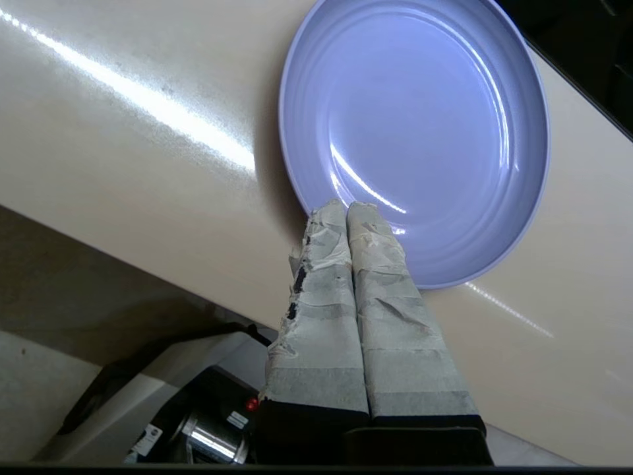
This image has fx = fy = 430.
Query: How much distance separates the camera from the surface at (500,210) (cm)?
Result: Approximately 29.8 cm.
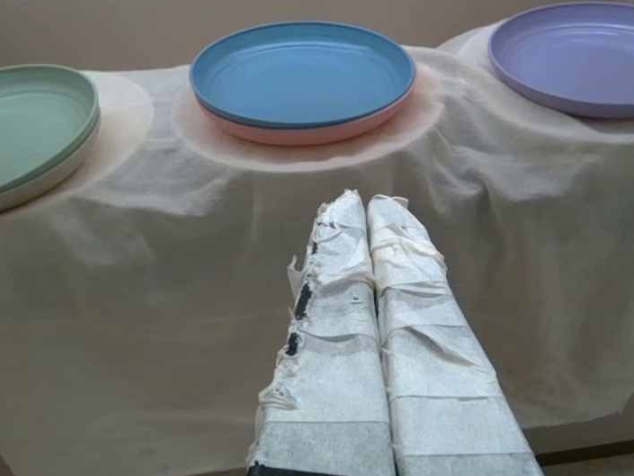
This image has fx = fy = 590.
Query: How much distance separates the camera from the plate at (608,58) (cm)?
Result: Approximately 54.6 cm.
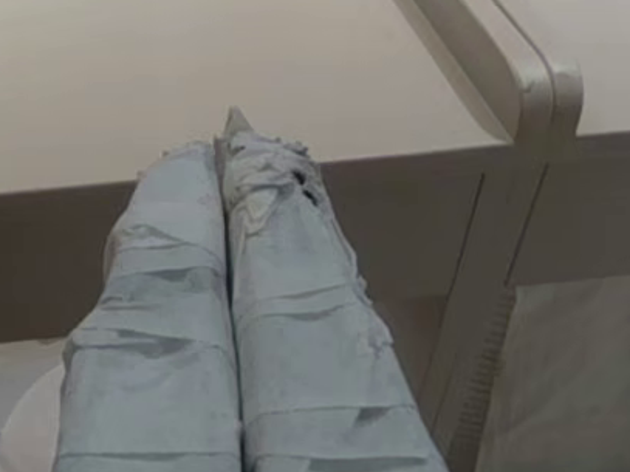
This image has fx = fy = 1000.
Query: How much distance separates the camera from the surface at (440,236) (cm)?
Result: Approximately 47.6 cm.
